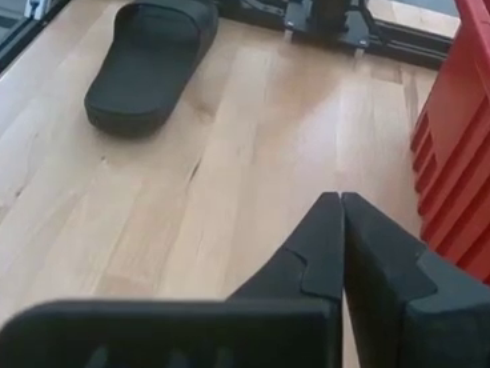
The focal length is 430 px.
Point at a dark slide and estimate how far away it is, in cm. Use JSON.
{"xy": [165, 24], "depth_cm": 49.5}
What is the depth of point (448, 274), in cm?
6.6
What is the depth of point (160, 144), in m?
0.45
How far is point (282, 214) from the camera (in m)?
0.43
